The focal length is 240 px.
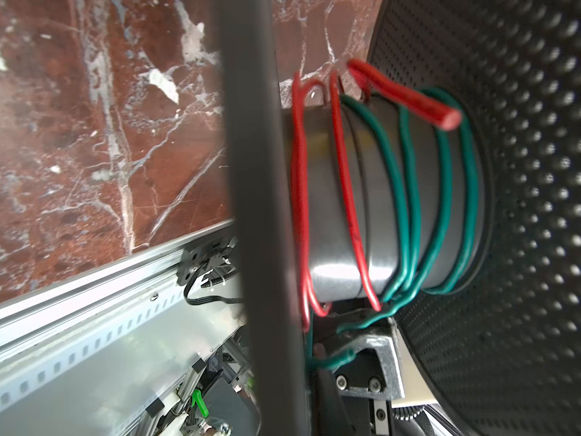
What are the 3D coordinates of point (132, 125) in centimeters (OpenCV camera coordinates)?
(-10.3, -5.7, 16.8)

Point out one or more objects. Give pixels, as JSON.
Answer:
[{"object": "teal-green cable", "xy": [415, 211]}, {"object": "red wire", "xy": [346, 189]}]

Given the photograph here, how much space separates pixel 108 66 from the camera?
0.139 meters

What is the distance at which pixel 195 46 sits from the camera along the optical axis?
0.548 feet

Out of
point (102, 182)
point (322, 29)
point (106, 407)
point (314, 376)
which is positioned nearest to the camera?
point (314, 376)

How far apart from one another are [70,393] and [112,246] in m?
0.209

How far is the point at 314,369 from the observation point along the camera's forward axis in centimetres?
8.0

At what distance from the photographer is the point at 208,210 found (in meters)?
0.295

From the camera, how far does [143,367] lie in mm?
419

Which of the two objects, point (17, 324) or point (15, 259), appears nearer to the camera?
point (15, 259)

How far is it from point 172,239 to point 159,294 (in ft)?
0.284

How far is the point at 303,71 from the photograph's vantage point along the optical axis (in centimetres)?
27.5

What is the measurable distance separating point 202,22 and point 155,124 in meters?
0.070

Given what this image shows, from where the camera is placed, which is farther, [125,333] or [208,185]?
[125,333]

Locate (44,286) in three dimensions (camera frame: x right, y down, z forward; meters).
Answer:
(-0.179, 0.047, 0.191)

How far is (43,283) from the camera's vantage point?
0.189 meters

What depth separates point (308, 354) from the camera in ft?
0.300

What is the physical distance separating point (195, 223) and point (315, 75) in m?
0.218
